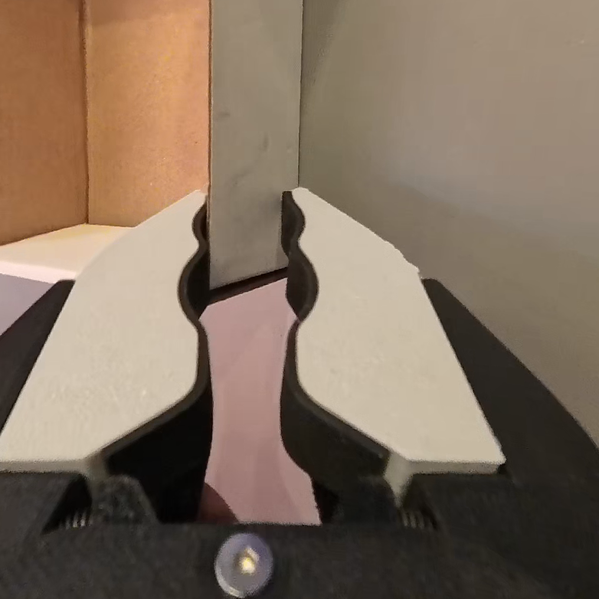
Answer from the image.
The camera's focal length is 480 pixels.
The estimated depth of the surface at (293, 323) from the camera is 15 cm.
The image puts the surface at (147, 115) at a depth of 17 cm.
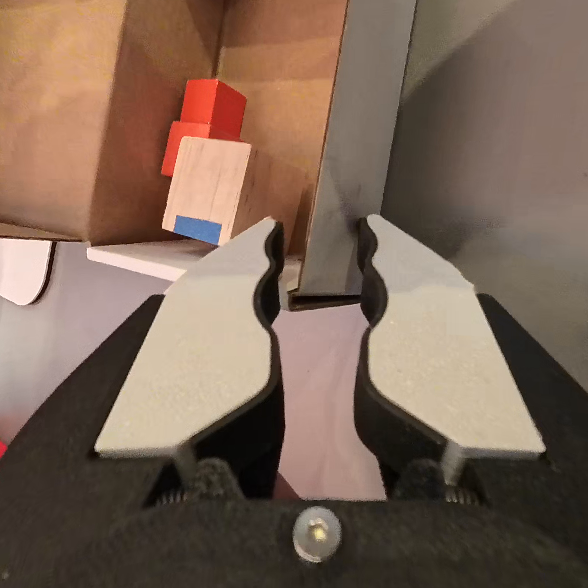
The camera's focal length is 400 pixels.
The estimated depth of the surface at (584, 222) from the camera is 12 cm.
The image puts the surface at (227, 335) at a depth of 8 cm.
